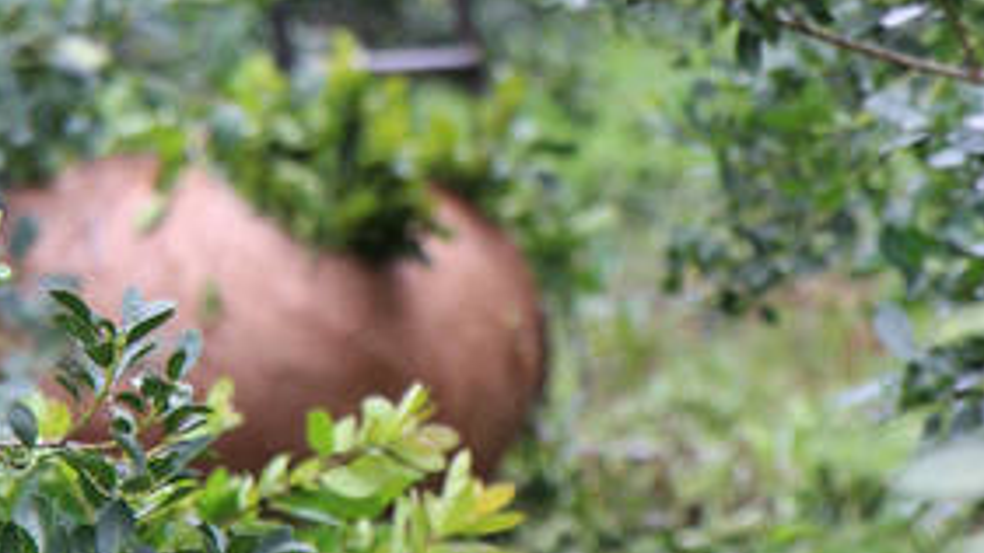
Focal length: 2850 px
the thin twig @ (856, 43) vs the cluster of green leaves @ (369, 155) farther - The cluster of green leaves
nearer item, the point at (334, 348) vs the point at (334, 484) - The point at (334, 484)
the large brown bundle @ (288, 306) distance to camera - 4.78 m
